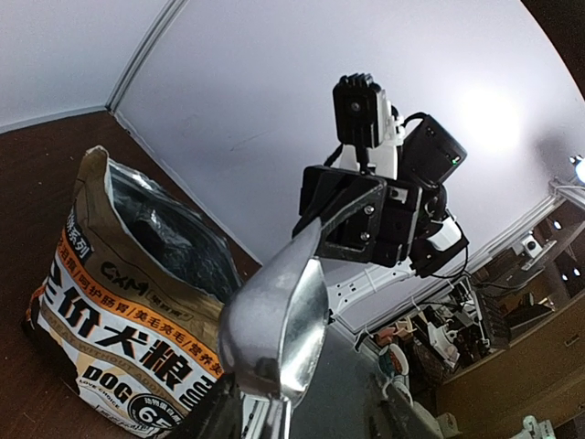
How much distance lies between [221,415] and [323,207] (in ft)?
0.50

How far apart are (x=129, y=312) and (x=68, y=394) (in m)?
0.25

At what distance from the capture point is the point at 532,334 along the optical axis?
209.3 centimetres

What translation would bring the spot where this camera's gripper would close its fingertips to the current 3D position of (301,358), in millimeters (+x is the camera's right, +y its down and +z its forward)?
(-1, 0, 25)

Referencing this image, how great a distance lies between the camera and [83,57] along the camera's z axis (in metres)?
0.51

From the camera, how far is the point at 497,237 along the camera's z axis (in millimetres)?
707

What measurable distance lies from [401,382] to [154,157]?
3.076ft

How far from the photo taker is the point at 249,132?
72.5 centimetres

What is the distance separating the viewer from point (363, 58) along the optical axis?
609 millimetres

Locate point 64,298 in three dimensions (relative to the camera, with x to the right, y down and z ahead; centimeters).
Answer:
(-19.9, 5.9, 20.3)

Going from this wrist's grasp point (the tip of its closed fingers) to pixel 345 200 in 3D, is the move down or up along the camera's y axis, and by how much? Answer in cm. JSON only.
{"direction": "up", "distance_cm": 7.2}

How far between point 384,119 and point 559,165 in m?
0.73

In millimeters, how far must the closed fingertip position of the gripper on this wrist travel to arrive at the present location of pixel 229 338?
32

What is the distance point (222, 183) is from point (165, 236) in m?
0.56

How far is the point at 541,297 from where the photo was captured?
278.8 centimetres

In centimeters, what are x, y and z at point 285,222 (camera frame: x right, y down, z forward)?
(-3.9, -1.6, 80.6)

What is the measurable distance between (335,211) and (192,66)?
691 mm

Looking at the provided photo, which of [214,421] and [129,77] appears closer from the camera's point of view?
[214,421]

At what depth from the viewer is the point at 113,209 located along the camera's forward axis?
0.18 m

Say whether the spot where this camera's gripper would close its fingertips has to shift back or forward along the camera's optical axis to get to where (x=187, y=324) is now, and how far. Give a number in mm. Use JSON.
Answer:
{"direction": "forward", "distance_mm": 136}

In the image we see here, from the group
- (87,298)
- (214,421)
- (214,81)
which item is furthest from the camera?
(214,81)

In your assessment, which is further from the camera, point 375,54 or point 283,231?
point 283,231

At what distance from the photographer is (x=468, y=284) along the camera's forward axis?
69.2cm

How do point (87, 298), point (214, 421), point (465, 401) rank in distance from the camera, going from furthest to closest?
1. point (465, 401)
2. point (87, 298)
3. point (214, 421)

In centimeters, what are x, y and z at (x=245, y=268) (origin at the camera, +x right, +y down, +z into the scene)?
(-13.6, 9.8, 74.9)

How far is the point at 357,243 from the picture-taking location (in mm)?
230
